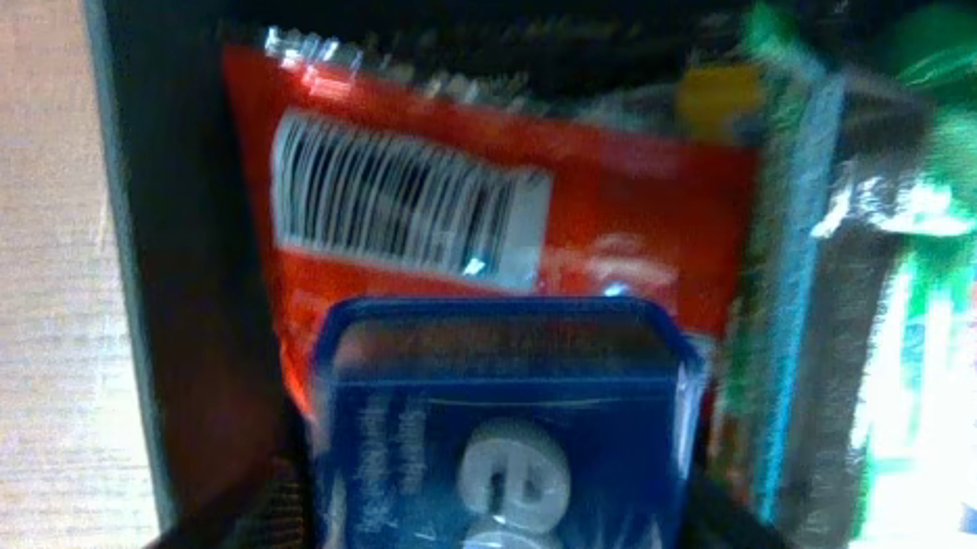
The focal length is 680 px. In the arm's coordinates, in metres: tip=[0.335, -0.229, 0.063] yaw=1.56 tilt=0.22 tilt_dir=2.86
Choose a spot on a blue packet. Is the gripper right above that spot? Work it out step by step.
Blue packet: at (504, 424)
Going straight down, the gripper lands at: (463, 496)
Error right in the picture ≈ 0.004 m
Error up in the picture ≈ 0.018 m
Picture right, in the arm's axes = (cos(yaw), sin(yaw)) = (cos(1.56), sin(1.56)) = (0.011, 1.000)
Picture up, in the arm's axes = (-sin(yaw), cos(yaw)) = (-1.000, 0.011)
Move = error right × picture right + error up × picture up = 0.004 × (0.011, 1.000) + 0.018 × (-1.000, 0.011) = (-0.018, 0.004) m
New position = tip + move = (0.335, -0.229) + (-0.018, 0.004) = (0.317, -0.225) m
Length of the move = √((-0.018)² + 0.004²) = 0.018 m
Lined up (within 0.02 m)? 0.018 < 0.02, so yes
